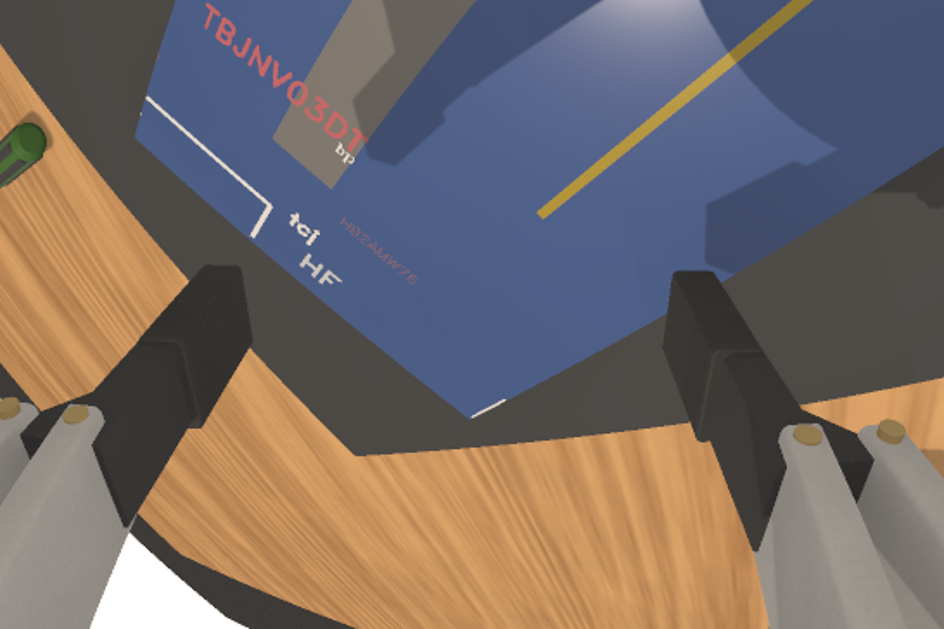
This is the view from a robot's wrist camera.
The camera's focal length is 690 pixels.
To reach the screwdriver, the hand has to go left.
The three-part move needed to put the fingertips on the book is 3.0 cm right, 5.0 cm up and 1.9 cm forward.
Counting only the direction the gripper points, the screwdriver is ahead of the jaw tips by 12.3 cm.
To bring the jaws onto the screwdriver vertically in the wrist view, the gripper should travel 0.7 cm up.
